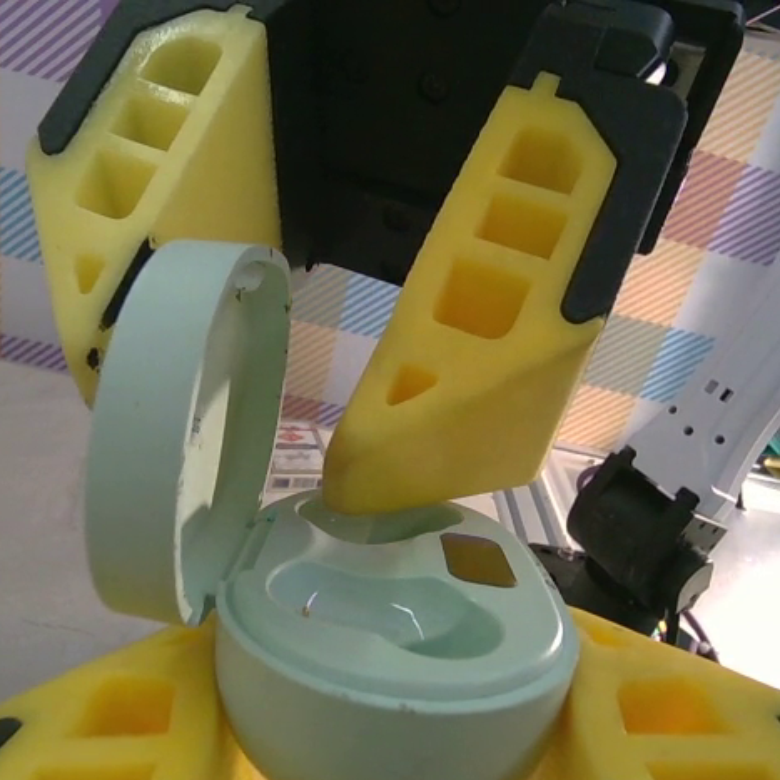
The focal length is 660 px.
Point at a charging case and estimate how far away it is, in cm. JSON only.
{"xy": [396, 650], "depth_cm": 6.9}
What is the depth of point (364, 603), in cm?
7.8
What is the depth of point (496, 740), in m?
0.068
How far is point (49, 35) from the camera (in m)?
0.573
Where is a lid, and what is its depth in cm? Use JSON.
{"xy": [186, 413], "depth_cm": 6.2}
